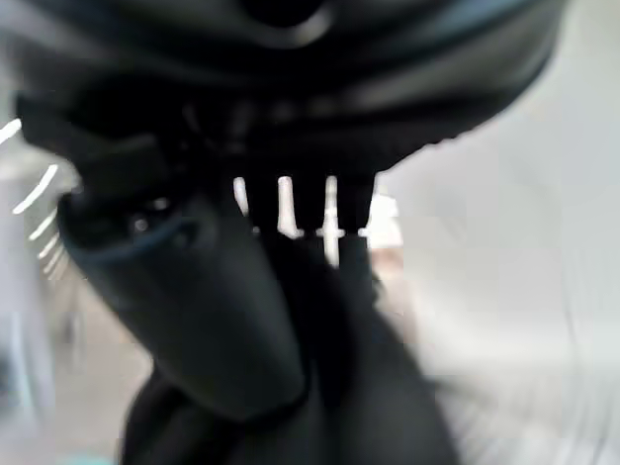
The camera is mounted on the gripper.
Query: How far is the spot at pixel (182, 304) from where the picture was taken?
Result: approx. 6 cm
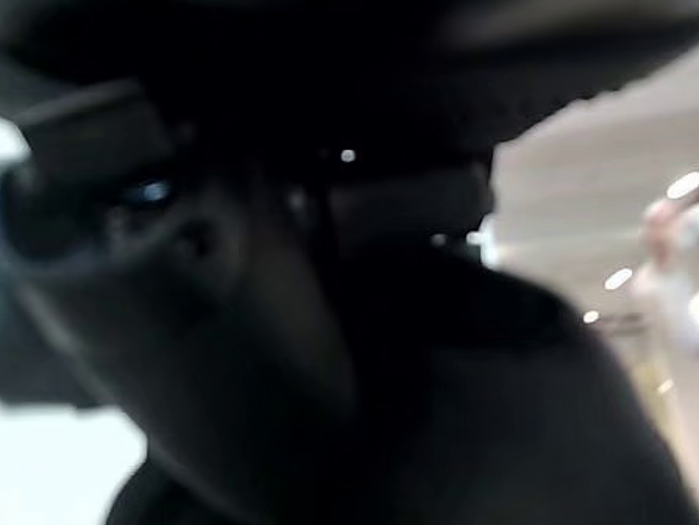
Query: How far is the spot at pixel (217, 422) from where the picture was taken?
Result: approx. 7 cm
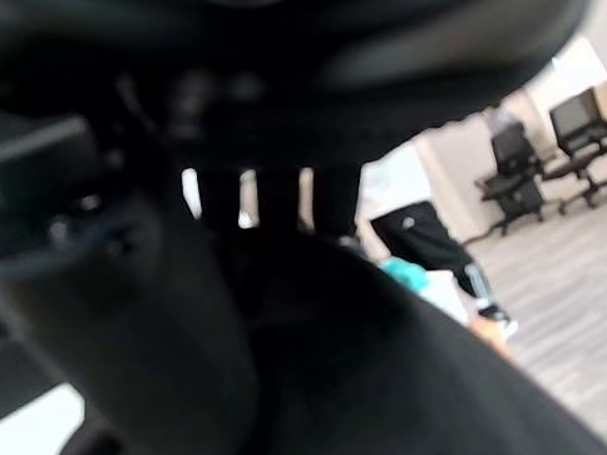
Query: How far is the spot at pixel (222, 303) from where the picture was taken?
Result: approx. 7 cm
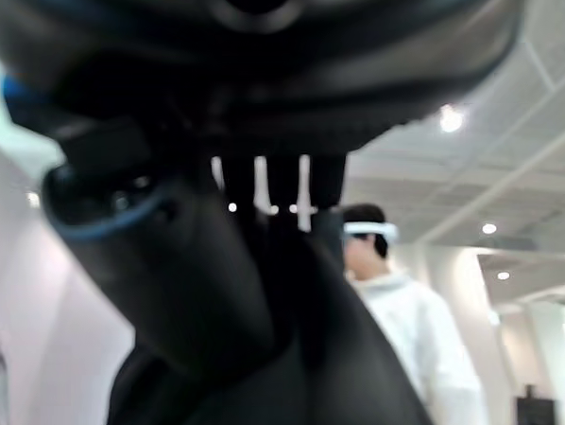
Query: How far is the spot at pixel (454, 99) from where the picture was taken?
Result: approx. 6 cm
